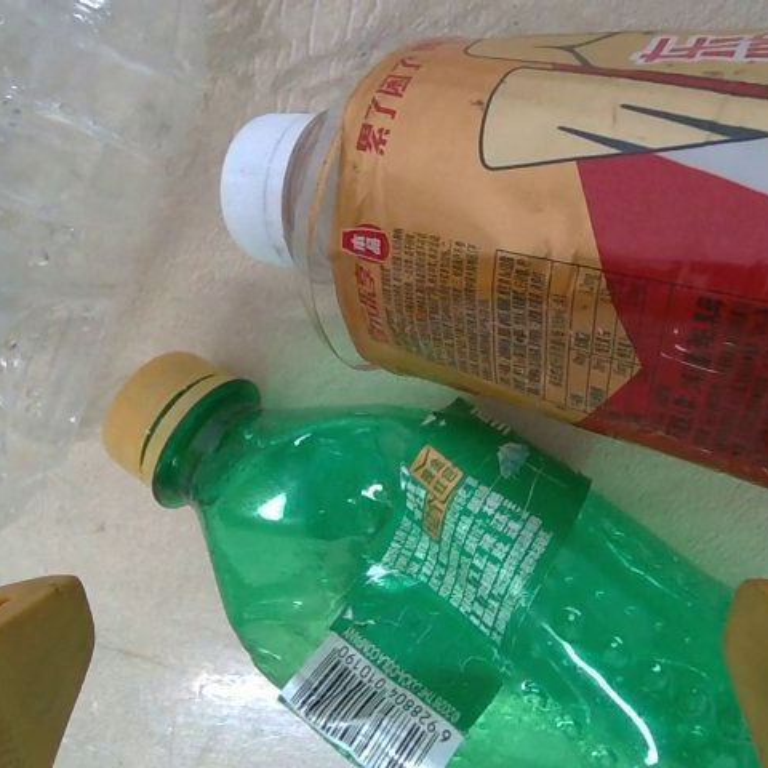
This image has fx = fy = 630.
If you listed the objects in the order a Hebrew reader scans a line, which comes last, the white cap at (x=258, y=159) or the green bottle at (x=436, y=591)?
Answer: the white cap
Suppose I rotate this shot 90° counterclockwise to make it portrait. Will the white cap at (x=258, y=159) sit lower or higher in the frame than the green bottle at (x=436, y=591)?
Answer: lower
After a quarter turn clockwise of the image, which of the green bottle at (x=436, y=591) or the white cap at (x=258, y=159) lies closer to the right edge?
Answer: the white cap
